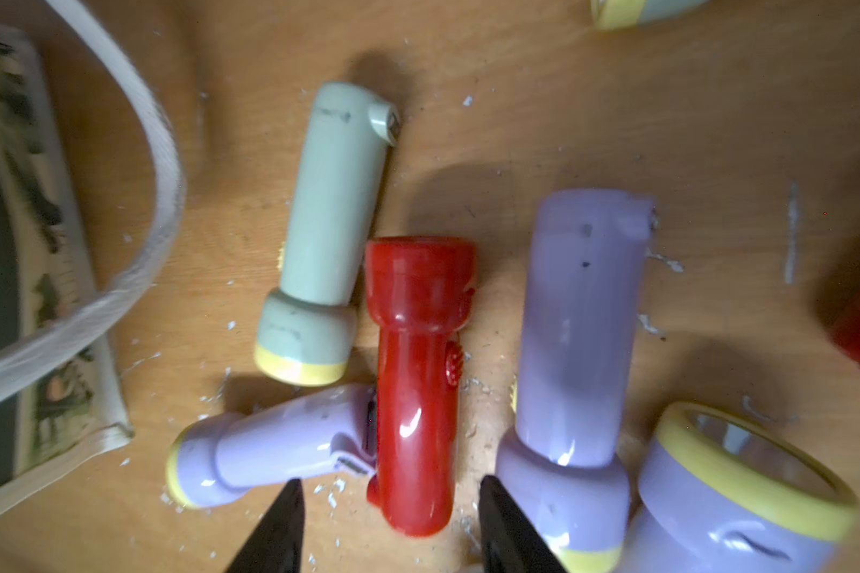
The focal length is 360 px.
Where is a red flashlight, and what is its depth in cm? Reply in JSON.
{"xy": [414, 384], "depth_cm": 13.6}
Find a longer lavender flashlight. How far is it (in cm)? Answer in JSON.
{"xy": [582, 330], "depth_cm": 11.6}
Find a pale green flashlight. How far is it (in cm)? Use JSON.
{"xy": [330, 223], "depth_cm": 15.1}
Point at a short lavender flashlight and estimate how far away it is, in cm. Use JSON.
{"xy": [274, 446], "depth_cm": 16.9}
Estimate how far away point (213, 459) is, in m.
0.18
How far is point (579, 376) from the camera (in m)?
0.12
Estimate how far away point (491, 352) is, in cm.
16.3
